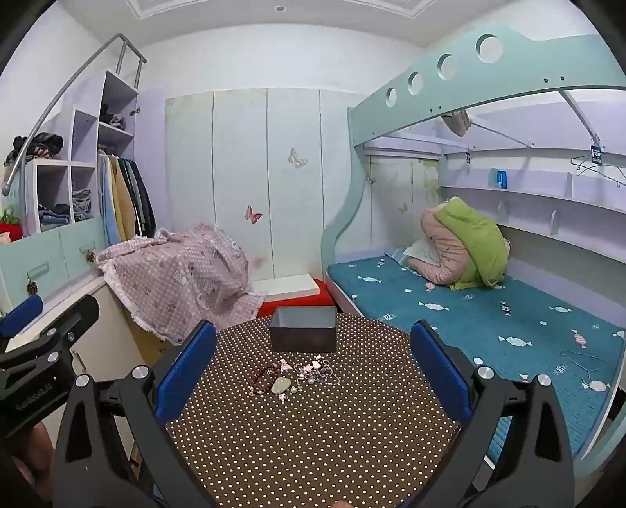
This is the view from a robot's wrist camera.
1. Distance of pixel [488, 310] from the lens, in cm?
101.8 centimeters
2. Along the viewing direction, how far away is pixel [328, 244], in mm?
1852 millimeters
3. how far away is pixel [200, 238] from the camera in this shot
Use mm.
1251 millimeters
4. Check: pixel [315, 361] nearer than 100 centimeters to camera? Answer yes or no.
yes
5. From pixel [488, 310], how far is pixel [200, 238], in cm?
163.1 centimeters
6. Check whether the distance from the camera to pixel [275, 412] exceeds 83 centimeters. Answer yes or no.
no
